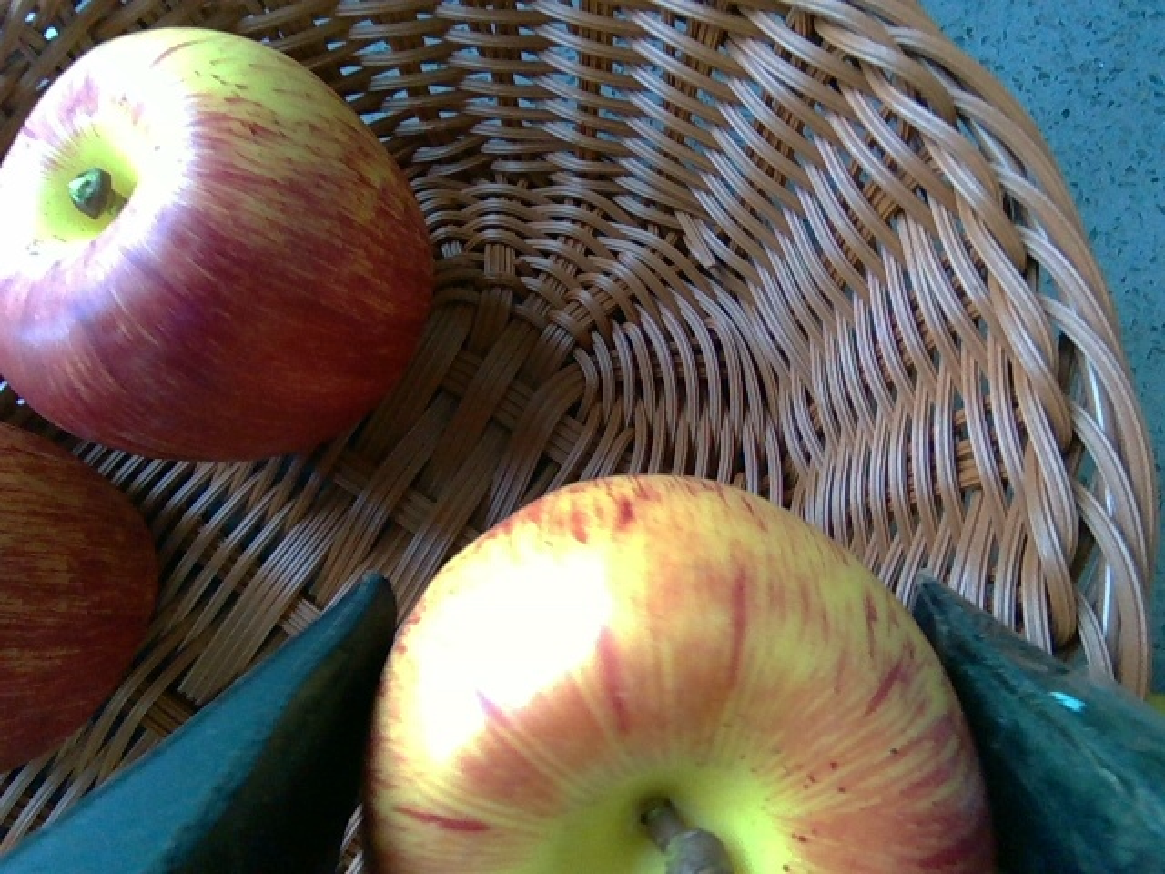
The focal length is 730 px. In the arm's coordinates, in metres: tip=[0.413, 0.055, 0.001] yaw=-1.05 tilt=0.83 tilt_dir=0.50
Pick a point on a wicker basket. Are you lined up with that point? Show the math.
Wicker basket: pixel (761, 246)
Where the gripper would land if lowered straight down: (645, 599)
Offset right in the image ≈ 0.031 m
Offset up in the image ≈ 0.080 m
Image right, in the arm's axes = (cos(yaw), sin(yaw)) = (cos(-1.05), sin(-1.05)) = (0.498, -0.867)
Image up, in the arm's axes = (-sin(yaw), cos(yaw)) = (0.867, 0.498)
Move = offset right × image right + offset up × image up = 0.031 × (0.498, -0.867) + 0.080 × (0.867, 0.498) = (0.085, 0.013) m
Target = tip + move = (0.413, 0.055) + (0.085, 0.013) = (0.498, 0.068) m
Distance to move = √(0.085² + 0.013²) = 0.086 m
Lined up (within 0.02 m)? 0.086 ≥ 0.02, so no
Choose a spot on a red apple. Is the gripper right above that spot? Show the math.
Red apple: pixel (79, 559)
Where the gripper would land if lowered straight down: (645, 599)
Offset right in the image ≈ -0.097 m
Offset up in the image ≈ 0.007 m
Image right, in the arm's axes = (cos(yaw), sin(yaw)) = (cos(-1.05), sin(-1.05)) = (0.498, -0.867)
Image up, in the arm's axes = (-sin(yaw), cos(yaw)) = (0.867, 0.498)
Move = offset right × image right + offset up × image up = -0.097 × (0.498, -0.867) + 0.007 × (0.867, 0.498) = (-0.042, 0.088) m
Target = tip + move = (0.413, 0.055) + (-0.042, 0.088) = (0.371, 0.143) m
Distance to move = √((-0.042)² + 0.088²) = 0.098 m
Lined up (within 0.02 m)? 0.098 ≥ 0.02, so no
